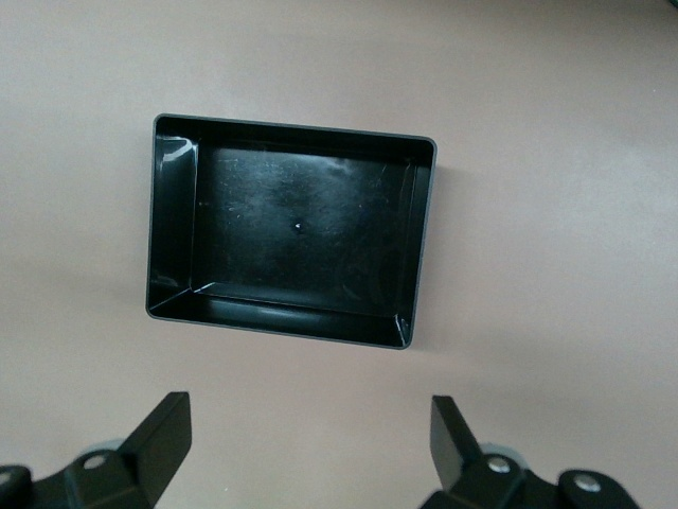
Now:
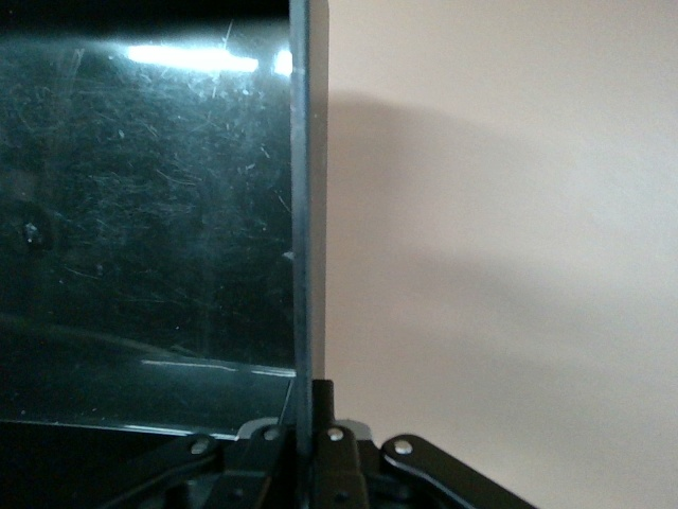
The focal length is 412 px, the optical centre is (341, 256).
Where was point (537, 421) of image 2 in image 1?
[438, 289]
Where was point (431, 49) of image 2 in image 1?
[362, 76]
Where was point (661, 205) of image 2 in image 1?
[495, 155]
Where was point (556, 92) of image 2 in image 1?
[431, 96]
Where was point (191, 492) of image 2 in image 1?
on the gripper
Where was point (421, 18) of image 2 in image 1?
[356, 60]
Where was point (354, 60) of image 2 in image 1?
[321, 84]
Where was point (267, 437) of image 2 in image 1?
on the gripper
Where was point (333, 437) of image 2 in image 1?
on the gripper
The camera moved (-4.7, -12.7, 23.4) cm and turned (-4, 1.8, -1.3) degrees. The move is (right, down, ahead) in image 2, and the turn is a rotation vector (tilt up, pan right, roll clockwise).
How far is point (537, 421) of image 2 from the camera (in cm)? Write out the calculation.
Same point in image 1: (438, 289)
Lens distortion: small
Without the rotation = (438, 289) rotated by (4, -1.8, 1.3) degrees = (424, 262)
Shift in y = 262 − 421 = -159 px
Pixels from centre = 262 − 256 = 6 px
Depth = (focal length × move down − pixels from centre × move ahead) ÷ shift = (412 × (-12.7) − 6 × 23.4) ÷ (-159) = (-5232.4 − 140.4) ÷ (-159) = -5372.8 ÷ (-159) = 33.8 cm
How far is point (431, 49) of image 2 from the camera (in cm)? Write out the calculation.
Same point in image 1: (362, 76)
Lens distortion: small
Without the rotation = (362, 76) rotated by (4, -1.8, 1.3) degrees = (354, 41)
Shift in x = 354 − 431 = -77 px
Pixels from centre = 354 − 341 = 13 px
Depth = (focal length × move right − pixels from centre × move ahead) ÷ shift = (412 × (-4.7) − 13 × 23.4) ÷ (-77) = (-1936.4 − 304.2) ÷ (-77) = -2240.6 ÷ (-77) = 29.1 cm
